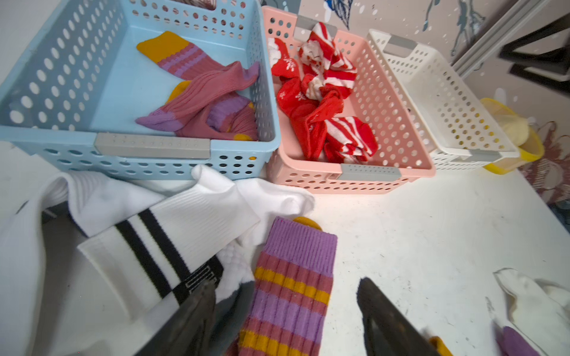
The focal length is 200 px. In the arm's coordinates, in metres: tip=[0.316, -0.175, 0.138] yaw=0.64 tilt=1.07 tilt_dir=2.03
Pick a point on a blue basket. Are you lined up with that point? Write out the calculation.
Blue basket: at (82, 83)
Going straight down, the gripper lands at: (249, 298)
Error right in the image ~ -0.202 m
Error up in the image ~ 0.189 m
Image right, in the arm's axes = (cos(yaw), sin(yaw)) = (cos(0.64), sin(0.64)) = (0.802, 0.597)
Image up, in the arm's axes = (-sin(yaw), cos(yaw)) = (-0.597, 0.802)
Move = error right * image right + error up * image up = -0.202 * (0.802, 0.597) + 0.189 * (-0.597, 0.802) = (-0.275, 0.031) m
Goal = tip + move = (0.316, -0.175) + (-0.275, 0.031) = (0.041, -0.144) m
Length of the move = sqrt((-0.275)**2 + 0.031**2) = 0.277 m
Lined up (within 0.02 m)? 0.277 >= 0.02, so no
